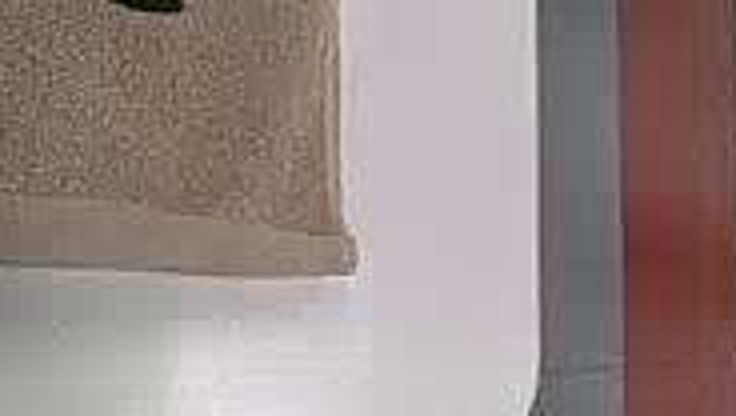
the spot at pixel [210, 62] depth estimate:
1 ft
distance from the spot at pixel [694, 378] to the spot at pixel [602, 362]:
2 ft
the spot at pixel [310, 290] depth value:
1 ft
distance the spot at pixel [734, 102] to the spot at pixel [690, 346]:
3 ft
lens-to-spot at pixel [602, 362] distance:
6 ft
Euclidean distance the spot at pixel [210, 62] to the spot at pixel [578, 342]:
6 ft
